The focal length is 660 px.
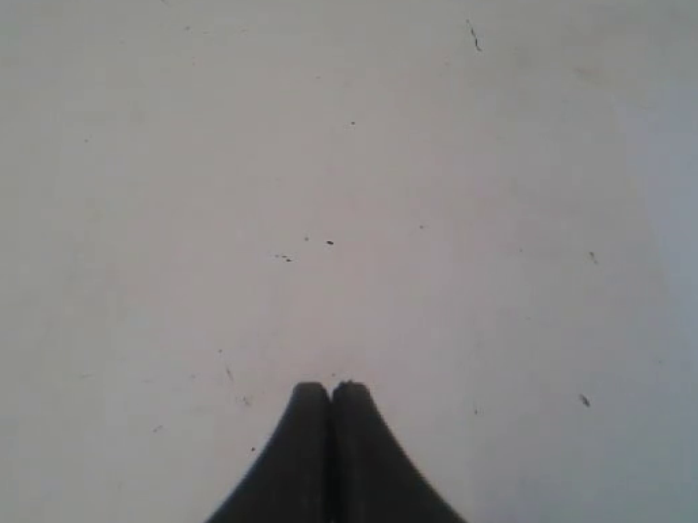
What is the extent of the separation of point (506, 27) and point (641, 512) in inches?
12.84

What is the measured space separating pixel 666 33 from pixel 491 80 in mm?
123

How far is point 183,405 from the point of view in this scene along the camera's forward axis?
25.1 centimetres

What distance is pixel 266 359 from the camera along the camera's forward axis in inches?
10.40

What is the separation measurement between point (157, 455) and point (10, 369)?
8.1 cm

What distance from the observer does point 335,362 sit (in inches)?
10.28

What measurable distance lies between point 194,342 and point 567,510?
151 mm

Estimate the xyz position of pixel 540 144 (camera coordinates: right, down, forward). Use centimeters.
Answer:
(10.0, -6.1, 35.4)

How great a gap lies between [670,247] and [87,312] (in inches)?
9.98

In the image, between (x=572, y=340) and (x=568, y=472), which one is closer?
(x=568, y=472)

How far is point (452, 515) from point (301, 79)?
36.7 centimetres

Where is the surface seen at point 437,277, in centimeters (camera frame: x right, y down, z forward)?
(3.8, 0.7, 29.0)

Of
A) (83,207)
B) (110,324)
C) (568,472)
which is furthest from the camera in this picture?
(83,207)

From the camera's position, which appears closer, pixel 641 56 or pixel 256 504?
pixel 256 504

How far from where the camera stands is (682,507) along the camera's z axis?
21.5 cm

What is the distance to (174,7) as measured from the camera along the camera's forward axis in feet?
1.613

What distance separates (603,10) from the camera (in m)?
0.455

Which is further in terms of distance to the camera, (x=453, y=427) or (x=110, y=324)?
(x=110, y=324)

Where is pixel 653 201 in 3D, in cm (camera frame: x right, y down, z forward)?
(14.1, -2.8, 31.7)

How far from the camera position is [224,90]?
0.409 m

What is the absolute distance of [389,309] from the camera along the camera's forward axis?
279 millimetres

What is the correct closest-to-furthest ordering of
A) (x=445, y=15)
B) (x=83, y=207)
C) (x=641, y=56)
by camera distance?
1. (x=83, y=207)
2. (x=641, y=56)
3. (x=445, y=15)

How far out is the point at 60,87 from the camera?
1.379 ft
